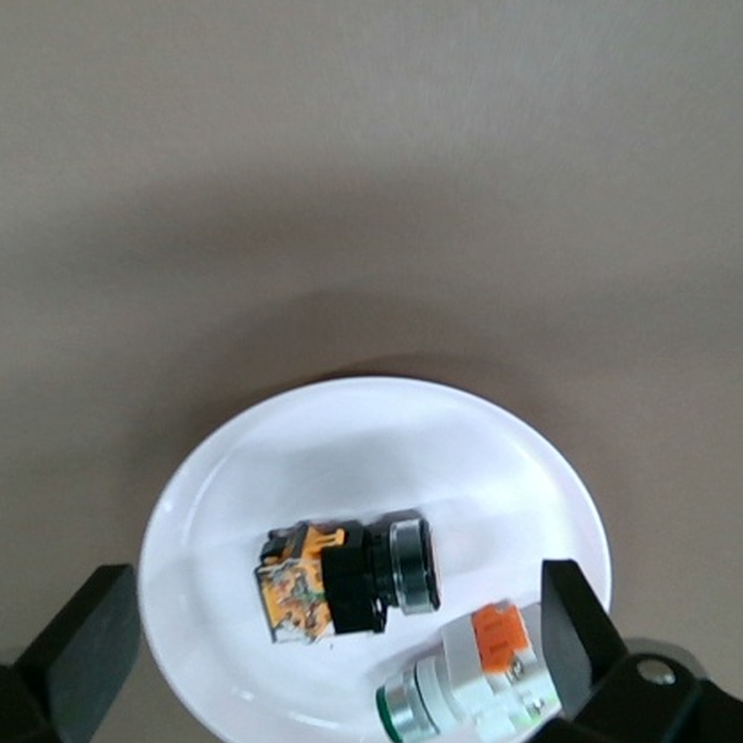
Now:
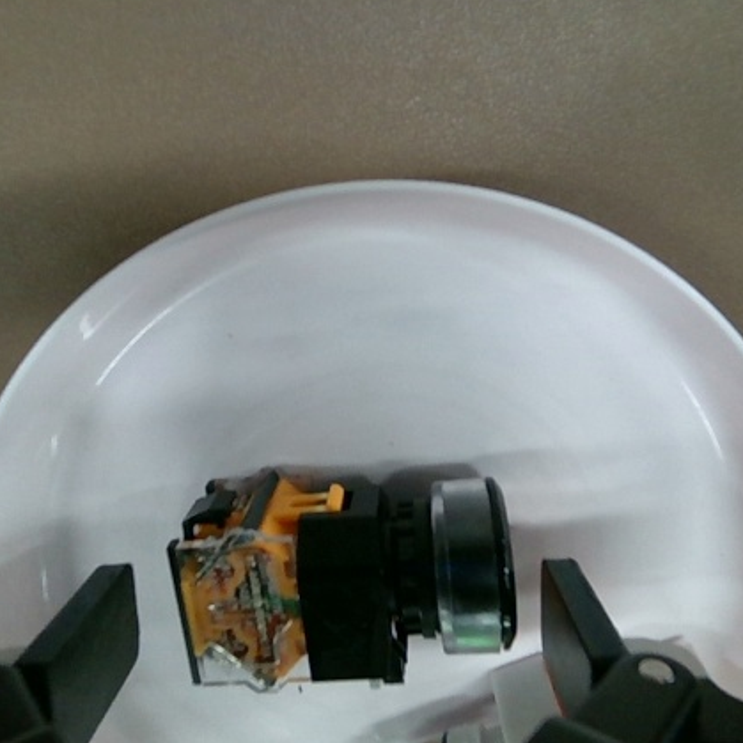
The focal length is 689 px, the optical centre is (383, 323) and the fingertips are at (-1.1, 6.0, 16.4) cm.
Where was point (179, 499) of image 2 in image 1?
[255, 542]
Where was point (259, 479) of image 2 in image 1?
[297, 528]
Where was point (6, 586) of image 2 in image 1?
[163, 599]
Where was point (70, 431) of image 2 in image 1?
[191, 512]
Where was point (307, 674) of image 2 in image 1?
[333, 631]
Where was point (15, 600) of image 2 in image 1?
[168, 607]
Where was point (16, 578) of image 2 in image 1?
[168, 595]
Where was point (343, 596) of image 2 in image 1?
[347, 589]
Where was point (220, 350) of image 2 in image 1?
[271, 460]
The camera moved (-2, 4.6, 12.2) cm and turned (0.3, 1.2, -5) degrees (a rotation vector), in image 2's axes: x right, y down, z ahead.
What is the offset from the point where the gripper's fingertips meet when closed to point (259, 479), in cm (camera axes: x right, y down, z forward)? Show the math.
Same point in image 1: (297, 528)
Lens distortion: small
Without the rotation = (297, 528) rotated by (-0.3, -1.2, 5) degrees = (264, 524)
Parallax in y = 524 - 479 = 45 px
Pixels from centre = 524 - 323 = 201 px
Depth = (focal length * move down - pixels from centre * move ahead) / parallax = (689 * 4.6 - 201 * 12.2) / 45 = (3169.4 - 2452.2) / 45 = 717.2 / 45 = 15.9 cm
Right of the camera = (x - centre x) * depth / focal length = (259 - 383) * 15.9 / 689 = -2.9 cm
Down from the camera = (y - centre y) * depth / focal length = (479 - 323) * 15.9 / 689 = 3.6 cm
Offset = (right, down, depth) - fingertips = (-2.9, 3.6, 15.9) - (-1.1, 6.0, 16.4) = (-1.8, -2.4, -0.5) cm
Is that point where the fingertips would close? no
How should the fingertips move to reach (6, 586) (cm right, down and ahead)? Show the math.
Same point in image 1: (163, 599)
Lens distortion: small
Without the rotation = (163, 599) rotated by (-0.3, -1.2, 5) degrees = (123, 584)
Parallax in x = 123 - 6 = 117 px
Pixels from centre = 123 - 383 = -260 px
Depth = (focal length * move right - pixels from centre * move ahead) / parallax = (689 * (-2) - (-260) * 12.2) / 117 = (-1378 - (-3172)) / 117 = 1794 / 117 = 15.3 cm
Right of the camera = (x - centre x) * depth / focal length = (6 - 383) * 15.3 / 689 = -8.4 cm
Down from the camera = (y - centre y) * depth / focal length = (586 - 323) * 15.3 / 689 = 5.8 cm
Offset = (right, down, depth) - fingertips = (-8.4, 5.8, 15.3) - (-1.1, 6.0, 16.4) = (-7.3, -0.2, -1.1) cm
Is that point where the fingertips would close? no
